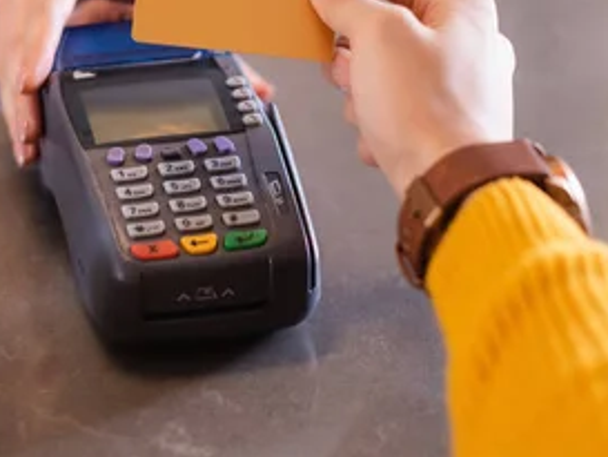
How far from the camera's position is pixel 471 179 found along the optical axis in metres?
0.65

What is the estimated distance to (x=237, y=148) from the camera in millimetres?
773

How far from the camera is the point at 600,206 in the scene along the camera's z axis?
33.7 inches

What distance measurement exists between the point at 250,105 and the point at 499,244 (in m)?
0.23

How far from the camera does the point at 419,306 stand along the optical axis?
0.77m

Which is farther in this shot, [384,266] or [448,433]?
[384,266]

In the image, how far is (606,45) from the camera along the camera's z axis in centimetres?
104

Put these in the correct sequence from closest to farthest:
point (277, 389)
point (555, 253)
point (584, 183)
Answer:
point (555, 253), point (277, 389), point (584, 183)

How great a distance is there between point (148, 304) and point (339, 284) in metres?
0.12

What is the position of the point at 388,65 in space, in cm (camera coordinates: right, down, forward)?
(4, -8, 70)

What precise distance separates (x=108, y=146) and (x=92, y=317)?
9 cm

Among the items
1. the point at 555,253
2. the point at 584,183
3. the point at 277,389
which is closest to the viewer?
the point at 555,253

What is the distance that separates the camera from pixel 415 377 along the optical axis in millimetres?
726

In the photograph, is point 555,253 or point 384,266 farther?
point 384,266

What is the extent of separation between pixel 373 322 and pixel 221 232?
3.7 inches

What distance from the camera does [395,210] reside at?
86 cm

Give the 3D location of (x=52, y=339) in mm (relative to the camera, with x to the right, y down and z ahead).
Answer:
(-124, 55, 749)

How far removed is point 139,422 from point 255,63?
386 millimetres

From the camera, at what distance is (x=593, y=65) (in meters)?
1.02

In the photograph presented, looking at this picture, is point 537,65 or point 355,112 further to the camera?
point 537,65

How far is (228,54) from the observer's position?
846 millimetres

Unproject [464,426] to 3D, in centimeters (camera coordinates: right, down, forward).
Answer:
(6, 7, 58)

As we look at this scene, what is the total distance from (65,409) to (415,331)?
0.18m
